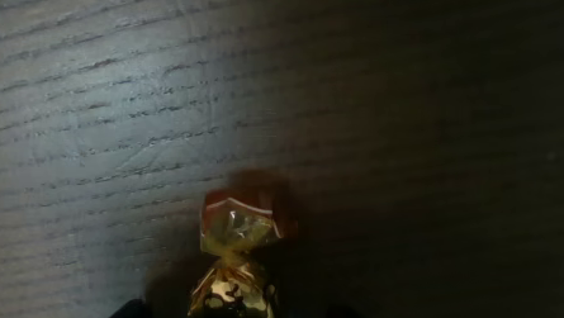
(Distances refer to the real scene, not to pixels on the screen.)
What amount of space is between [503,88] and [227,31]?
56 mm

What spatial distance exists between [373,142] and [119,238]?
0.059m

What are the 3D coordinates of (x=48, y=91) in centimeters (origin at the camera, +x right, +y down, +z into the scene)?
(-4.8, -1.4, 8.2)

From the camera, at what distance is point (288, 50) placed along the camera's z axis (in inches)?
3.29

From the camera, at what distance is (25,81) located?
3.18 inches

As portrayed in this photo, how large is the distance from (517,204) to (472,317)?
0.093 ft

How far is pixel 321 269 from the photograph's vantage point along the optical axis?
0.309 feet

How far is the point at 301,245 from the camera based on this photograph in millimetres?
92

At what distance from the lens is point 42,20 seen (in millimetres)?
79

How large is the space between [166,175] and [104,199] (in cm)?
1.5

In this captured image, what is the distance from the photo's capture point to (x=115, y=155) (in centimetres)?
8.5

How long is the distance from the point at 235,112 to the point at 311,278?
4.1 cm

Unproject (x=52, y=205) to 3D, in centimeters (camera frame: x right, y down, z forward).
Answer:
(-5.0, 1.0, 8.7)

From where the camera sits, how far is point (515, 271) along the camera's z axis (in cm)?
9.7

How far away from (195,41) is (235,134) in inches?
0.79

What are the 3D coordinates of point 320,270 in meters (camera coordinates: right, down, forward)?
(0.008, 0.025, 0.094)

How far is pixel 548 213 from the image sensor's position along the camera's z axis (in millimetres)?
94

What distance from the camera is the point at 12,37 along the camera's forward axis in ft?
0.259
